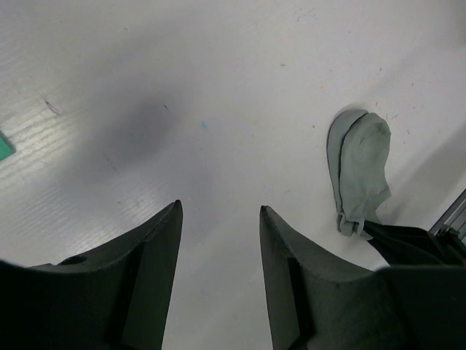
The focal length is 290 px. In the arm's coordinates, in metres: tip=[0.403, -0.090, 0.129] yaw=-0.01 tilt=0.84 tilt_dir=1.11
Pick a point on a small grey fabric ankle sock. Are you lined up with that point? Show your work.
Small grey fabric ankle sock: pixel (358, 144)
Where the gripper would land if it went straight down: (169, 179)
Gap right in the image: about 0.209 m
Gap up in the image: about 0.031 m
Image right, in the arm's axes = (cos(yaw), sin(yaw)) = (cos(-0.01), sin(-0.01)) = (1.000, -0.010)
Image up, in the arm's axes = (-sin(yaw), cos(yaw)) = (0.010, 1.000)
Move = gap right * image right + gap up * image up = 0.209 * (1.000, -0.010) + 0.031 * (0.010, 1.000) = (0.209, 0.029) m
New position = tip + move = (0.403, -0.090) + (0.209, 0.029) = (0.612, -0.061) m
Length of the move = sqrt(0.209^2 + 0.029^2) = 0.211 m
Lined up (within 0.02 m)? 0.211 >= 0.02, so no
